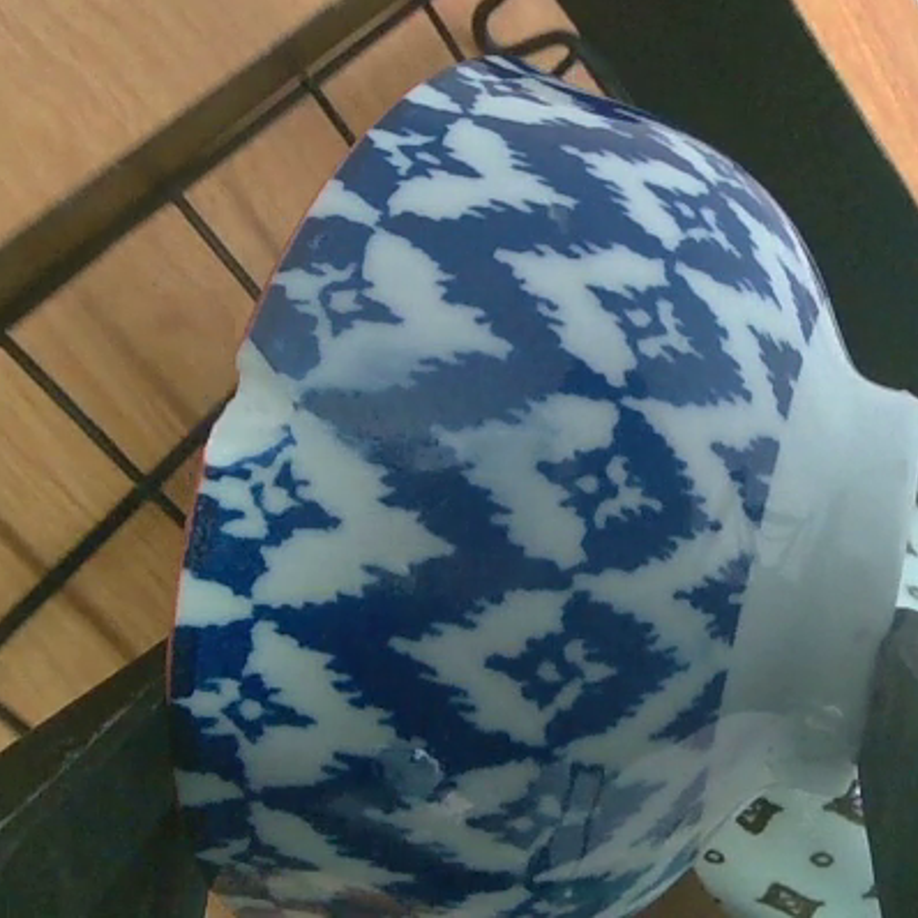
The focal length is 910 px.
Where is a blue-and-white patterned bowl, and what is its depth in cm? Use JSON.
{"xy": [540, 506], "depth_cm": 7.6}
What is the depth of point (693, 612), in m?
0.080
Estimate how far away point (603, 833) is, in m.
0.083
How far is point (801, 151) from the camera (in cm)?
20.4
